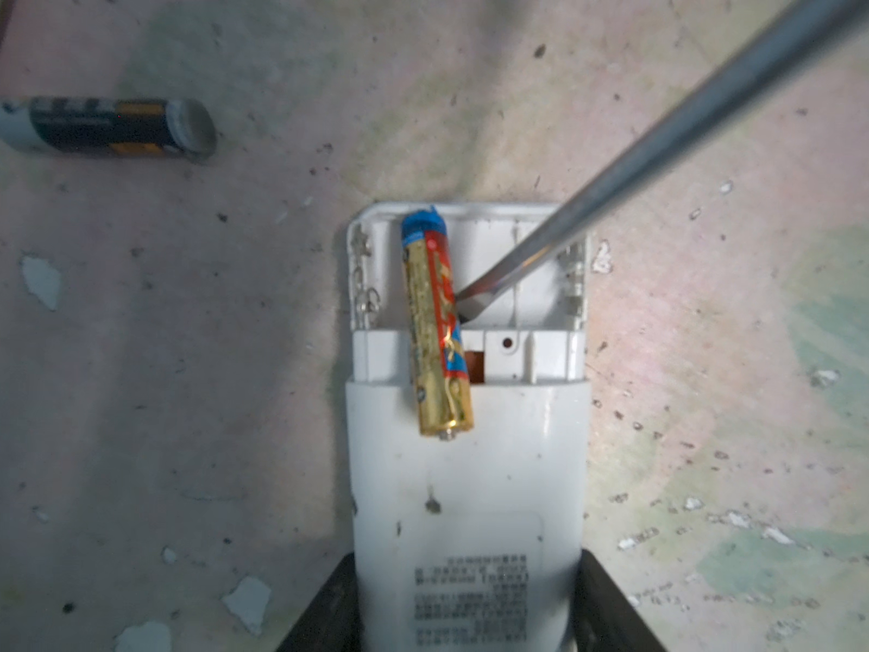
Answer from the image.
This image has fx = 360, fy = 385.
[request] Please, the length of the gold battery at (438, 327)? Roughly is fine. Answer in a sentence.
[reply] The span of the gold battery at (438, 327) along its longest direction is 42 mm.
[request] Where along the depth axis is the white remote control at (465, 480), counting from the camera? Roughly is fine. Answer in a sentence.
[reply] Measured from the camera, the white remote control at (465, 480) is 76 mm away.
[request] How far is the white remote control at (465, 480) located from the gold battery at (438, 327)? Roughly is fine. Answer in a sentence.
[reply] The segment joining the white remote control at (465, 480) and the gold battery at (438, 327) has a length of 31 mm.
